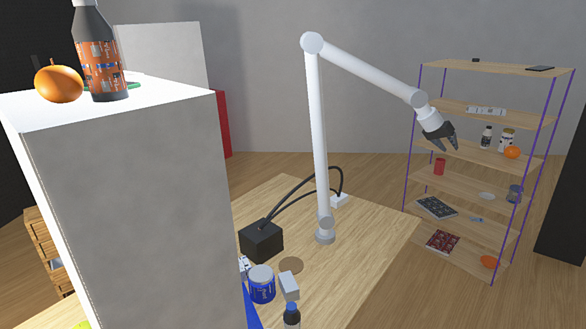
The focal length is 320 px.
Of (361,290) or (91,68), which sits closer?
(91,68)

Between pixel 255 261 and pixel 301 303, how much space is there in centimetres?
23.9

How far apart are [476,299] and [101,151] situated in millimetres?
2168

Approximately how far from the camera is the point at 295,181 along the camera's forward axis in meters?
1.731

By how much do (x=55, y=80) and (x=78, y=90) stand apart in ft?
0.102

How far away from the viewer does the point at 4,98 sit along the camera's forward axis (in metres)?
0.550

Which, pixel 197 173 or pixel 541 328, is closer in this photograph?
pixel 197 173

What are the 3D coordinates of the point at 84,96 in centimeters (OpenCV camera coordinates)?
(-35.6, -11.7, 54.7)

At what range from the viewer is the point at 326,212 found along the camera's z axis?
1197 mm

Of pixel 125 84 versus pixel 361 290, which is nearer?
pixel 125 84

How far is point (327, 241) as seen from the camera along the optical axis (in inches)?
48.60

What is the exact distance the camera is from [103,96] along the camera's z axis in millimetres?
494

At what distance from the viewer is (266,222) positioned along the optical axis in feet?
3.829

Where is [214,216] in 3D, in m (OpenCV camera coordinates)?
(-0.150, 0.099, 0.614)

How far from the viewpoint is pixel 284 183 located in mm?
1715

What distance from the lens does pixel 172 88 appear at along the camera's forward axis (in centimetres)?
58.2

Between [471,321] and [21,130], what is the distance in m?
2.127

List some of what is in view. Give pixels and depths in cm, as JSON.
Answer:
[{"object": "bottle", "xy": [292, 316], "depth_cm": 84.9}, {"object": "box", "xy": [288, 286], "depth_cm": 100.1}, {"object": "coaster", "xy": [291, 265], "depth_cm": 114.6}]
